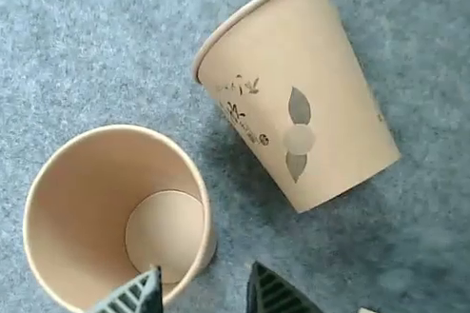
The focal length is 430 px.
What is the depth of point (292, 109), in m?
0.17
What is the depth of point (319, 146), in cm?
17.9
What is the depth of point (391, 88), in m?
0.23
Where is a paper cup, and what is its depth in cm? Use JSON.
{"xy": [278, 67], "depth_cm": 17.1}
